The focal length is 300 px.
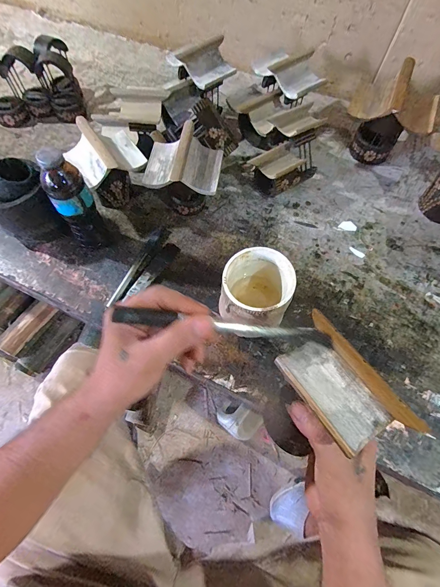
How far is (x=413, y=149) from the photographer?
2.146 ft

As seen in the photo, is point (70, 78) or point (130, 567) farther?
point (70, 78)

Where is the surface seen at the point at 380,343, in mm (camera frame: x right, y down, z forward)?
(256, 79, 475)

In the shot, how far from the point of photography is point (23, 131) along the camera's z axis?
66.0 centimetres

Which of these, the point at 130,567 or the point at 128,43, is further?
the point at 128,43

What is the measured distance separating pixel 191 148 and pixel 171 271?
0.696 feet

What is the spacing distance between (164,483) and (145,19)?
1.252 m

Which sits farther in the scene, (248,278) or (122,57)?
(122,57)

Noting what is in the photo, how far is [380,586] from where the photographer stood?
0.238 metres

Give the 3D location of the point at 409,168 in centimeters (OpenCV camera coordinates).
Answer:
(40.1, -26.4, 63.0)

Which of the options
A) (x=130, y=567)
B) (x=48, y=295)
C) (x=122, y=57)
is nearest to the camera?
(x=130, y=567)

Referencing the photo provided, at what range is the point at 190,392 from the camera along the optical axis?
0.943 metres

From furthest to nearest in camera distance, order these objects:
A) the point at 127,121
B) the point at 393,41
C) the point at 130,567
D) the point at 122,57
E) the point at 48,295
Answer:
the point at 122,57, the point at 393,41, the point at 127,121, the point at 48,295, the point at 130,567

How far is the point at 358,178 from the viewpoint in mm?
621

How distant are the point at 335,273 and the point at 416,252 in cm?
15.7

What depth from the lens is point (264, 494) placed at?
2.691ft

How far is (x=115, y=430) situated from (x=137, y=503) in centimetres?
11.1

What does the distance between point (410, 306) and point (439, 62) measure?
50.8 cm

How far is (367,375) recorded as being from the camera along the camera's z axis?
27.8 cm

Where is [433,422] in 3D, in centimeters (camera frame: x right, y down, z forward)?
(30.2, 18.3, 42.2)

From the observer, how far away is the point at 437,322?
48.9 centimetres

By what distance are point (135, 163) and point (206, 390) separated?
697 millimetres

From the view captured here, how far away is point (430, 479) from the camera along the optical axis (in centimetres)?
39.3
